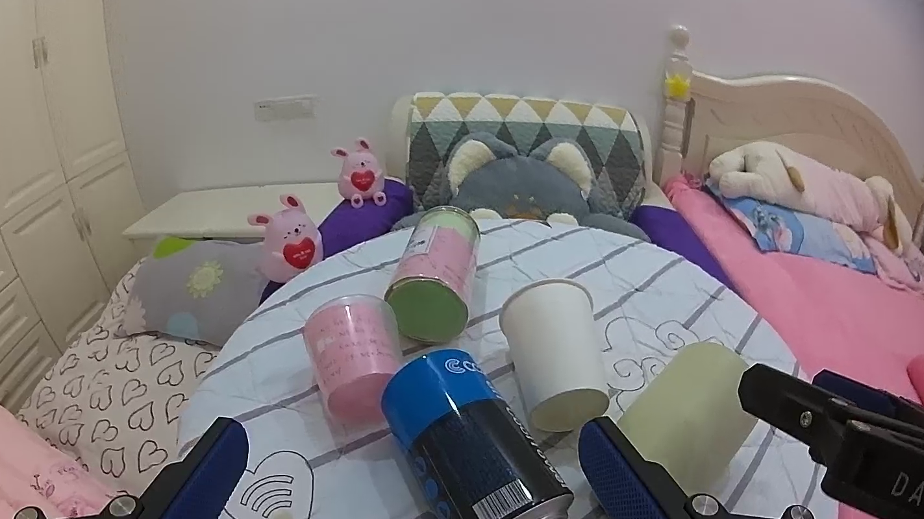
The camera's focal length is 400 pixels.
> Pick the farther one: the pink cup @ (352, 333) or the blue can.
the pink cup
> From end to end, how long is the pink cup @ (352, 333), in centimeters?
8.7cm
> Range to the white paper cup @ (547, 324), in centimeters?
24.5cm
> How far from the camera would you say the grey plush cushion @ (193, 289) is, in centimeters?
98.6cm
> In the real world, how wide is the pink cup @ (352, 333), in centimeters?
5.8cm
